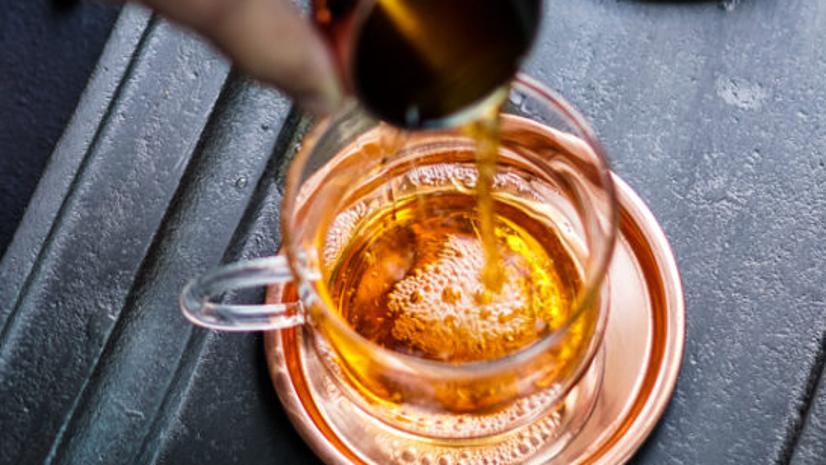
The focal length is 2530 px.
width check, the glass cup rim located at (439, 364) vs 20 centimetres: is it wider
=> No
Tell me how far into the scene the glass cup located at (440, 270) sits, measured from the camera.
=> 69.8 centimetres or so.
